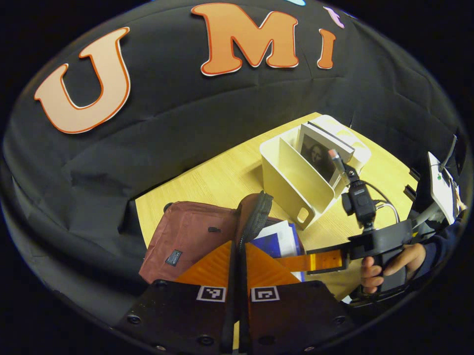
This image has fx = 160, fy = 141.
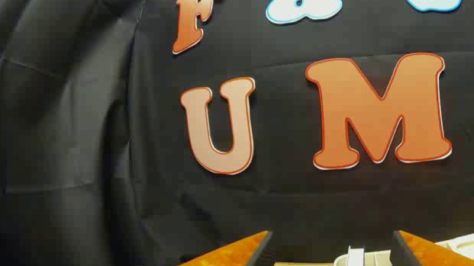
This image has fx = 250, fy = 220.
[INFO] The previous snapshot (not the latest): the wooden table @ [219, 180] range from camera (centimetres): 60
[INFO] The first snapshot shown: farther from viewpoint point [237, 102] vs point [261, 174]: point [261, 174]
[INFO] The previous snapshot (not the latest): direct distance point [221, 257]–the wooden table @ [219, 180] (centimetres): 51
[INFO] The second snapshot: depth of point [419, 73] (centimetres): 48
